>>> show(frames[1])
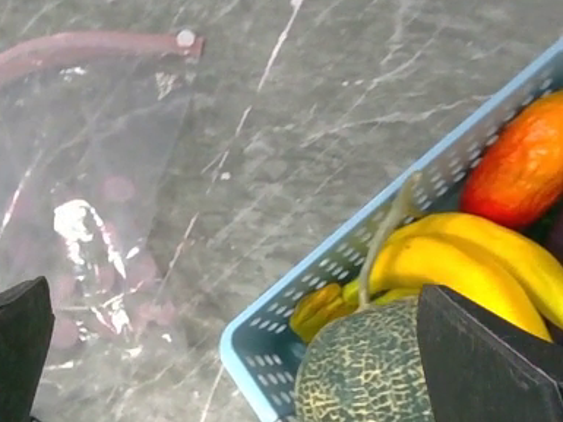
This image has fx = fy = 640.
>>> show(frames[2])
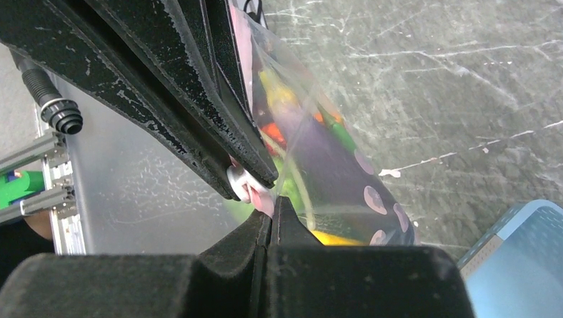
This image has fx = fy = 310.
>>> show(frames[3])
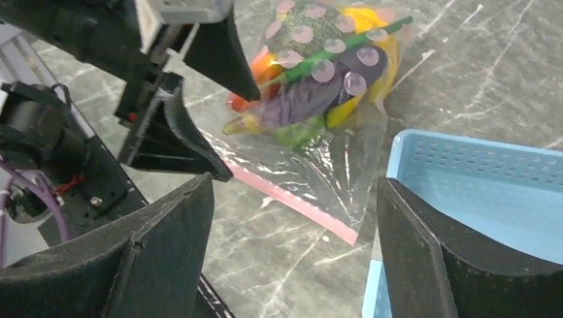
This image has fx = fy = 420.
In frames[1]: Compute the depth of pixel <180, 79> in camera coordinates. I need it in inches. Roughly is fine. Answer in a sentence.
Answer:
The distance between the camera and pixel <180, 79> comes out to 22 inches.
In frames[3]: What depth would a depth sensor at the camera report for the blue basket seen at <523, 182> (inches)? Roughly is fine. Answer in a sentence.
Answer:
The blue basket seen at <523, 182> lies at roughly 18 inches from the camera.
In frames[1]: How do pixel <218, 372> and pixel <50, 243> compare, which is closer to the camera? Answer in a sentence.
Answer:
Between pixel <218, 372> and pixel <50, 243>, the one that comes first in depth is pixel <218, 372>.
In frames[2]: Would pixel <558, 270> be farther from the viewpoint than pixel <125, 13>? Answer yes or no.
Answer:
yes
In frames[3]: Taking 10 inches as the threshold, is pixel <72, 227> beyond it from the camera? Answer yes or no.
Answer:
yes
